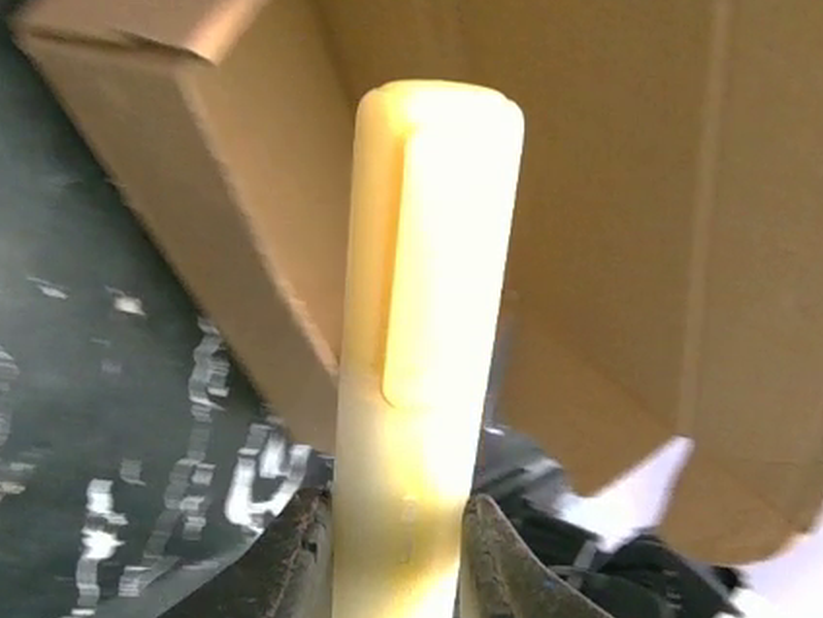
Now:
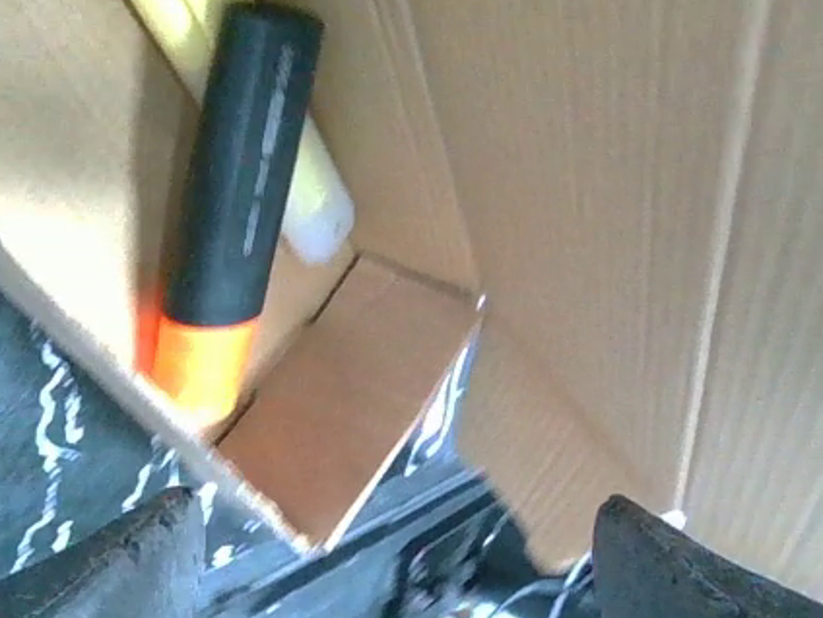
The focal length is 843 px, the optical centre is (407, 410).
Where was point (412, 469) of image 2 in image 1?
hidden
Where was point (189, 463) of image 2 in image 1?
[289, 425]
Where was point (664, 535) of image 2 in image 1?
on the gripper
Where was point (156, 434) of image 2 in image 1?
[269, 397]
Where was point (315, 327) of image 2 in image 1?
hidden
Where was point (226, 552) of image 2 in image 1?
hidden
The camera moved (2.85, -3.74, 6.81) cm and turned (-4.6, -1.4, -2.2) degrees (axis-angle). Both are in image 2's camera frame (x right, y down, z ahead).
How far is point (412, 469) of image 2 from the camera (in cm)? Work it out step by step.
In image 1: hidden, so can't triangulate
Depth by eye: about 39.4 cm
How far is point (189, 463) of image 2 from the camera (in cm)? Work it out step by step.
In image 1: (289, 425)
Lens distortion: small
With the camera's turn undone = (289, 425) rotated by (4.6, 1.4, 2.2) degrees = (311, 353)
Parallax in x = 311 - 189 = 122 px
Pixels from centre = 311 - 407 = -96 px
Depth = (focal length * move right - pixels from centre * move ahead) / parallax = (843 * 2.85 - (-96) * 6.81) / 122 = (2402.55 - (-653.76)) / 122 = 3056.31 / 122 = 25.1 cm
